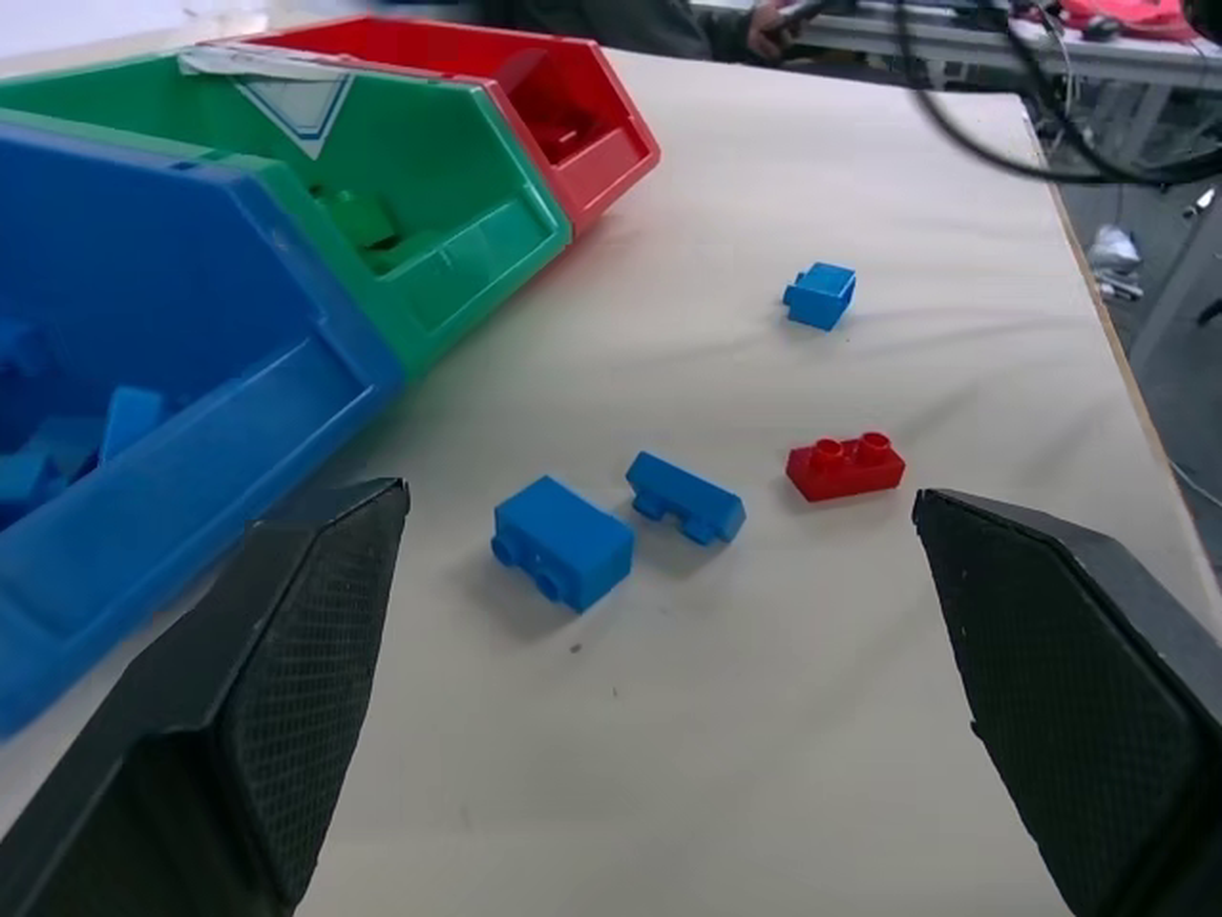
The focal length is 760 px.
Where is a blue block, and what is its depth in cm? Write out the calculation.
Pixel: (569, 545)
Edges: (509, 500), (614, 583)
Apparent span = √((614 - 509)² + (583 - 500)²) = 134 px
Actual span ≈ 3.4 cm
Depth = focal length · actual span / apparent span = 760 · 3.4 / 134 = 19.3 cm
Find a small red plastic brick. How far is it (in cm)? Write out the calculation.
Pixel: (829, 469)
Edges: (789, 476), (898, 456)
Apparent span = √((898 - 789)² + (476 - 456)²) = 111 px
Actual span ≈ 3.3 cm
Depth = focal length · actual span / apparent span = 760 · 3.3 / 111 = 22.6 cm
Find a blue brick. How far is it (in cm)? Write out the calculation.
Pixel: (821, 295)
Edges: (789, 285), (849, 304)
Apparent span = √((849 - 789)² + (304 - 285)²) = 63 px
Actual span ≈ 2.5 cm
Depth = focal length · actual span / apparent span = 760 · 2.5 / 63 = 30.2 cm
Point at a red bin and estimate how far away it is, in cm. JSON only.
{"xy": [558, 90], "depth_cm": 35.5}
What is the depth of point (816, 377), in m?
0.275
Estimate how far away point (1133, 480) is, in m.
0.235
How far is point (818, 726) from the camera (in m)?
0.160
